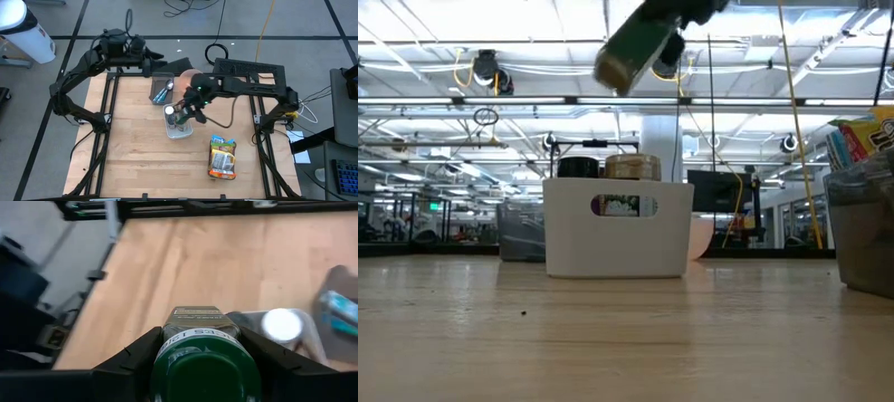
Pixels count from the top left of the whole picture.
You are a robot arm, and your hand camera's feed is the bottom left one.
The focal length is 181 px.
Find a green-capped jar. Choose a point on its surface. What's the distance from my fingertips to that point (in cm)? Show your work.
Where the fingertips would meet: at (196, 333), depth ≈ 10.9 cm
Green-capped jar: at (204, 360), depth ≈ 6.8 cm
Forward = object depth - fingertip depth = 6.8 - 10.9 = -4.1 cm
Right of the fingertips ≈ -0.1 cm
Down from the fingertips ≈ 0.3 cm
Distance = sqrt(forward^2 + right^2 + down^2) = sqrt((-4.1)^2 + (-0.1)^2 + 0.3^2) = 4.1 cm
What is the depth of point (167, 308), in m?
0.415
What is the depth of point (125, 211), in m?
0.578
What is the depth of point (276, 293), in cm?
37.1
